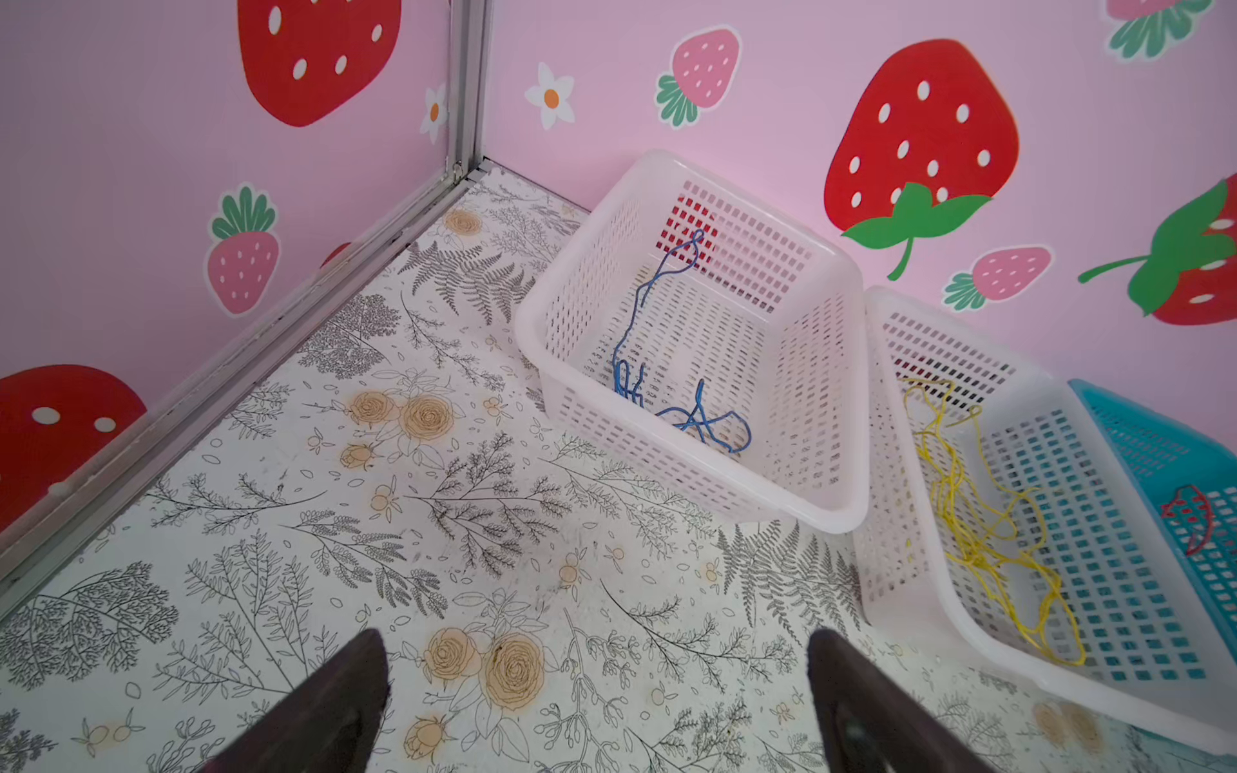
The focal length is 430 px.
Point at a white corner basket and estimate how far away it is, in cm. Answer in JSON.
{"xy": [754, 323], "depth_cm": 53.2}
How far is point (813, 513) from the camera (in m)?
0.267
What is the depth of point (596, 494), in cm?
35.0
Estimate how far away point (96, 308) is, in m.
0.257
